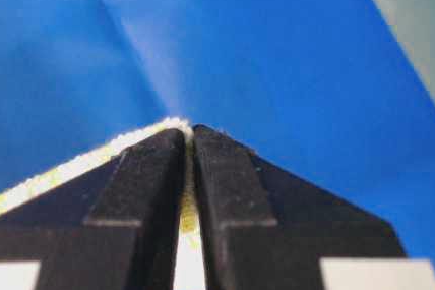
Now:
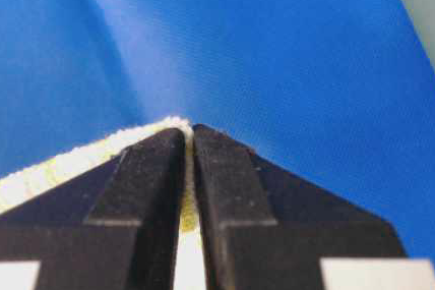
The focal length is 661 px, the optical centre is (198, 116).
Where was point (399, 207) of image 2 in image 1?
[282, 15]
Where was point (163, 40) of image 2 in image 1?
out of view
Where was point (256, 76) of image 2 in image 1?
out of view
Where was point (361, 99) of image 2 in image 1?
out of view
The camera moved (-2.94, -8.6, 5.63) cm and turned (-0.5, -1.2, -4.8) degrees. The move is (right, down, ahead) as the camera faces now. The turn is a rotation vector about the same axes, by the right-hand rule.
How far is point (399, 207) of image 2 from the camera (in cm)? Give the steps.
In image 1: (282, 15)
Lens distortion: small
With the camera's turn undone = (282, 15) rotated by (0.5, 1.2, 4.8) degrees = (305, 17)
Disparity in y = 17 − 207 = -190 px
Pixels from centre = 17 − 116 = -99 px
Depth = (focal length × move down − pixels from centre × move ahead) ÷ disparity = (661 × (-8.6) − (-99) × 5.63) ÷ (-190) = (-5684.6 − (-557.37)) ÷ (-190) = -5127.23 ÷ (-190) = 27.0 cm
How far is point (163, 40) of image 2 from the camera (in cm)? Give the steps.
In image 1: out of view, so can't triangulate
Depth by eye ≈ 28.2 cm
